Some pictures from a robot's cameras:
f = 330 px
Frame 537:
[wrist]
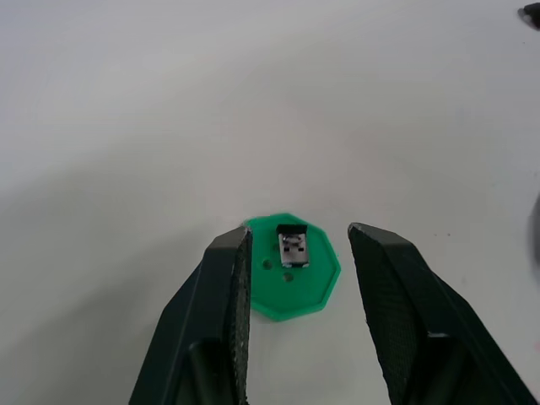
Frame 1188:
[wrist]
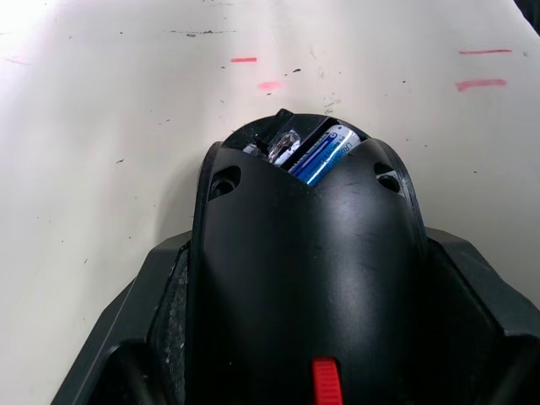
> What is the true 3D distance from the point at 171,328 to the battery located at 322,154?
56 mm.
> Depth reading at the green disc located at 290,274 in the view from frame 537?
138 mm.
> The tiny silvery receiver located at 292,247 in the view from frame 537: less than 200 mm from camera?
Yes.
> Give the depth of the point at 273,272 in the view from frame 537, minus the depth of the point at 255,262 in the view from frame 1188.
65 mm.
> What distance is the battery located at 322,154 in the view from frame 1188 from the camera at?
89 mm.
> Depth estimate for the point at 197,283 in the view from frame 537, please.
67 mm.
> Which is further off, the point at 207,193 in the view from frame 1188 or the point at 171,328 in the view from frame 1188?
The point at 207,193 in the view from frame 1188.
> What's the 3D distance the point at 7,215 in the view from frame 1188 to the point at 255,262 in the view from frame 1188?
93 mm.
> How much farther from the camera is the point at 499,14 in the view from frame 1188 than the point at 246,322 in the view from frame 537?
72 mm.
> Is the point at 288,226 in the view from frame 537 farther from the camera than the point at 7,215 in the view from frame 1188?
Yes.
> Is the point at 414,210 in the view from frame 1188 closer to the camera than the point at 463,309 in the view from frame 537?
No.
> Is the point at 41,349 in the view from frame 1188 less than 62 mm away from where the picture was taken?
No.
